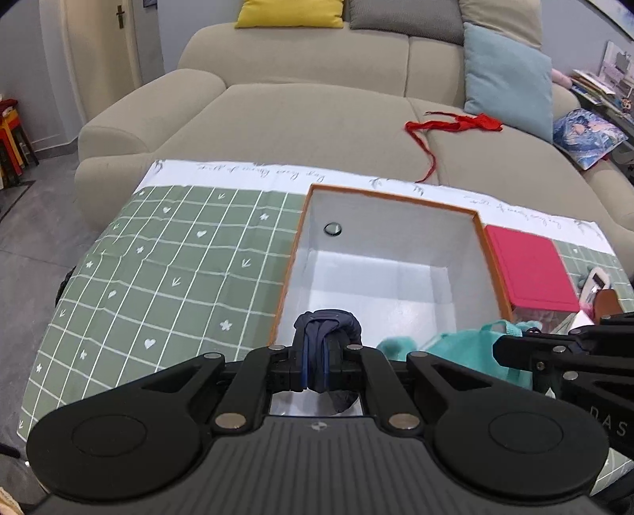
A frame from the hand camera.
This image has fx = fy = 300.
(1) the depth at the spot at pixel <415, 229> (cm)? Format: JSON
Solution: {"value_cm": 36.8}
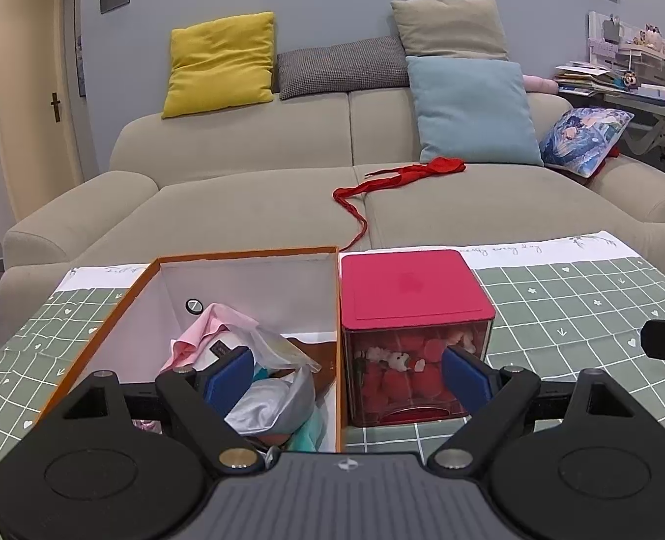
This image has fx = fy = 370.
(2) the depth at the spot at pixel <595, 288> (cm)? Format: JSON
Solution: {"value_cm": 46.3}
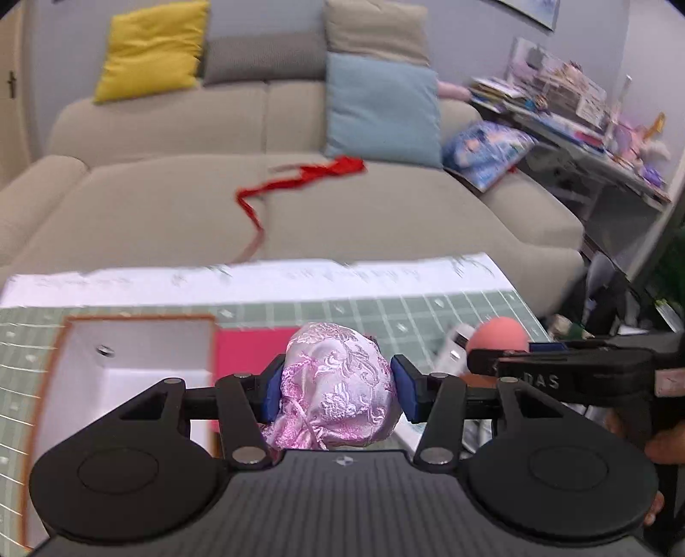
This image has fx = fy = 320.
(3) the depth at the pink brocade pouch at <336, 385> (cm)? Format: JSON
Solution: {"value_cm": 11.6}
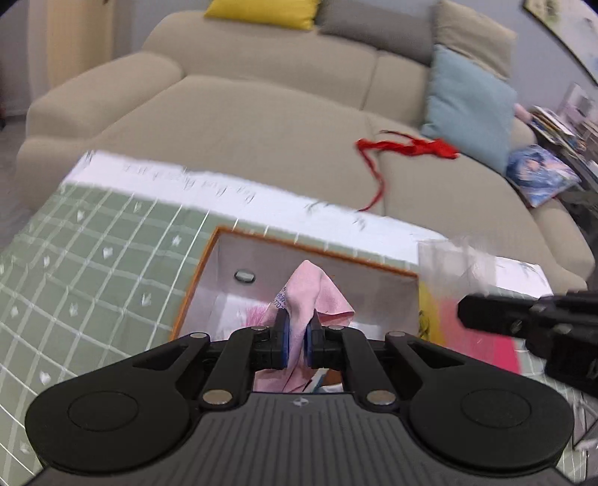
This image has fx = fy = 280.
(4) the depth at the green checked tablecloth at <93, 269> (cm)? Format: JSON
Solution: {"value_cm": 29.4}
